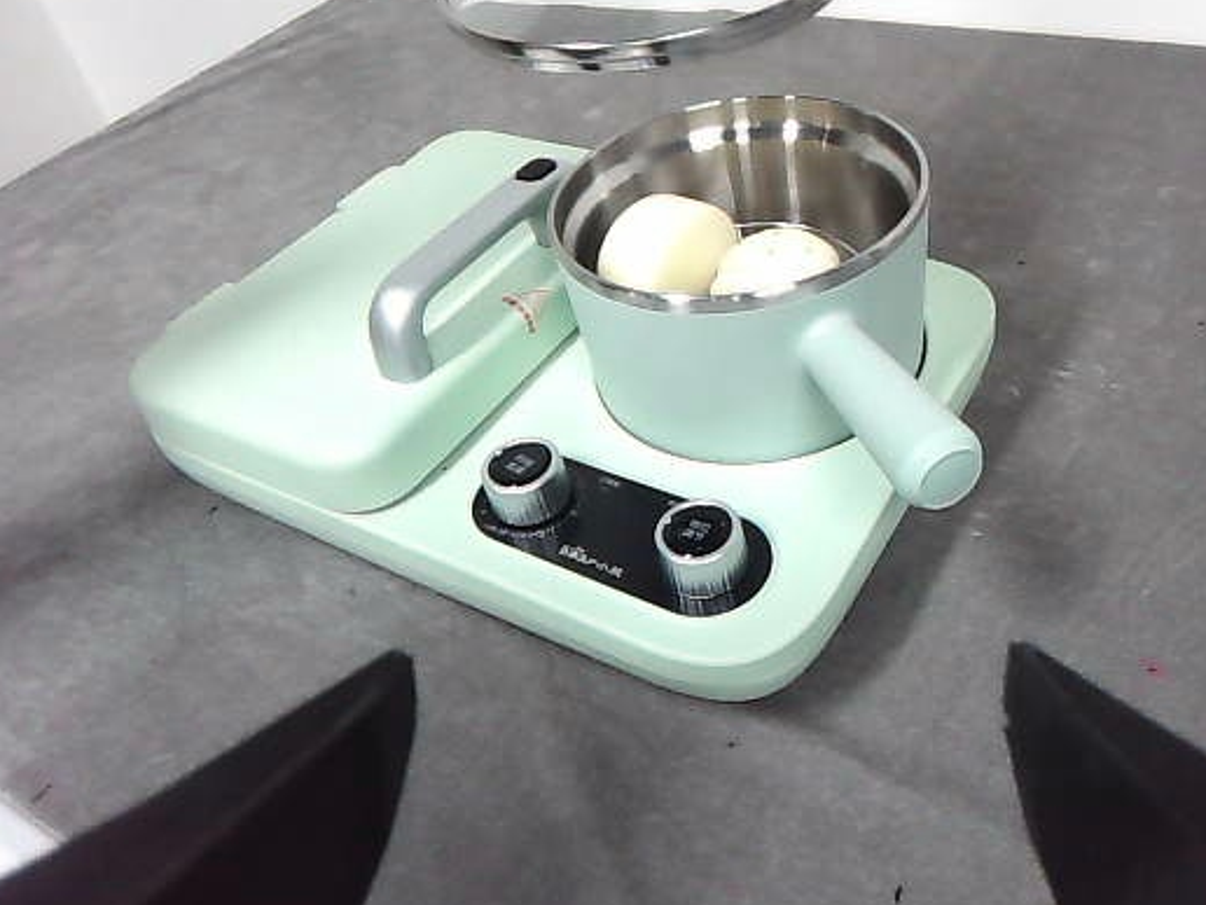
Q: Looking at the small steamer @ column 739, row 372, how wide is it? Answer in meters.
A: 0.140 meters
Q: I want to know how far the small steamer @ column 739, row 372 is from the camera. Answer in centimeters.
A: 40.0 centimeters
